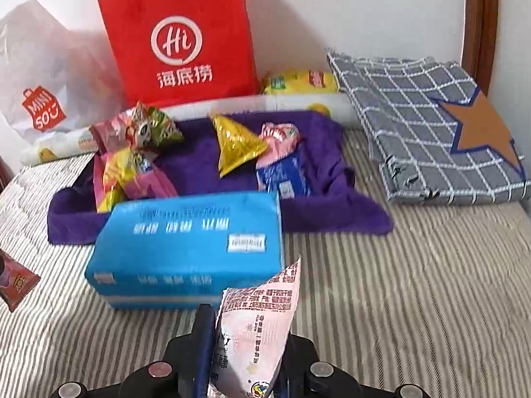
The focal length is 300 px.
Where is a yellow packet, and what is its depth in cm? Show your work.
Position in the image: (240, 146)
Edge pixels: (219, 146), (263, 140)
Apparent size = √((263 − 219)² + (146 − 140)²) = 44 px
Real size ≈ 5.2 cm
Depth = focal length × real size / apparent size = 300 × 5.2 / 44 = 35.5 cm
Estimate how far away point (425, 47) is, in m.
0.417
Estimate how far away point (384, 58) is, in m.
0.455
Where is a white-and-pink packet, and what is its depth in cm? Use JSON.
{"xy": [257, 315], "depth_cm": 9.1}
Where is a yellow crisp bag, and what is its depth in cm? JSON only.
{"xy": [297, 81], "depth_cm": 45.9}
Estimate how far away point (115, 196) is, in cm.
30.5
